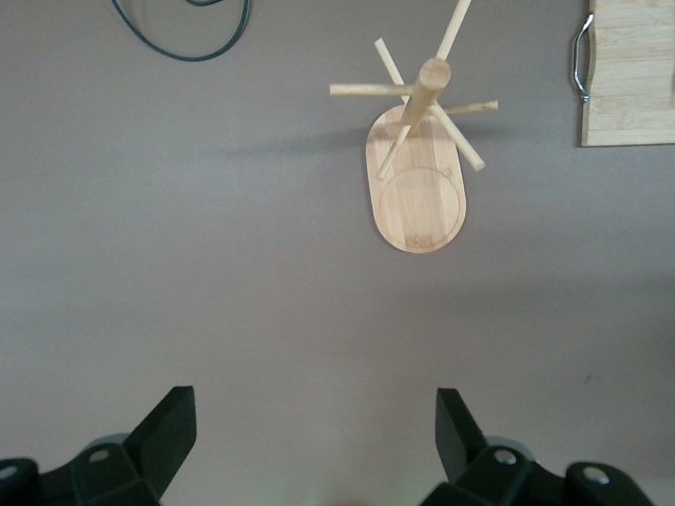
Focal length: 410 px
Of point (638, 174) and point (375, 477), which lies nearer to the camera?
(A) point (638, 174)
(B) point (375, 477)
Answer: A
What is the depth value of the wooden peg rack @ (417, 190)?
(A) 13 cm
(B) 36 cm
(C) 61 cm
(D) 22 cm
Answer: C
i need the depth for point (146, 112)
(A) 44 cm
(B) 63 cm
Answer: B
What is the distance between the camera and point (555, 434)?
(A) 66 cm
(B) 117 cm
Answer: A
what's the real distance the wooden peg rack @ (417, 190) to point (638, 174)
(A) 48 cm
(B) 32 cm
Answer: B
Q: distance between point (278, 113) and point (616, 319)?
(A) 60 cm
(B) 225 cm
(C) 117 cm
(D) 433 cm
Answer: A
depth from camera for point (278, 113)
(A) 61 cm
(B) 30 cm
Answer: A
